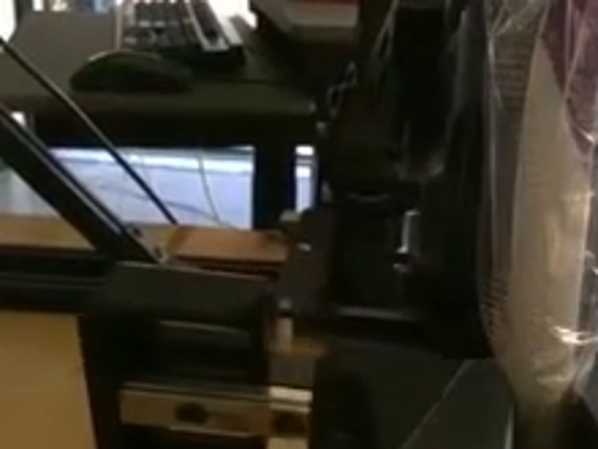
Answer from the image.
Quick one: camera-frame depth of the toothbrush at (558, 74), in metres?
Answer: Around 0.094 metres.
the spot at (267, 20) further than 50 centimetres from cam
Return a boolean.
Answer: True
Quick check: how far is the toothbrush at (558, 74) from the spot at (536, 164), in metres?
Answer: Around 0.010 metres.
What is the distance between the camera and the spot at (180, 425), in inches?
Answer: Around 7.4 inches.
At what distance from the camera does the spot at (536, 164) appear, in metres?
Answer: Around 0.094 metres.
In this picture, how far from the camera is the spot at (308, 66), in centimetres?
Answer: Around 108.5 centimetres.
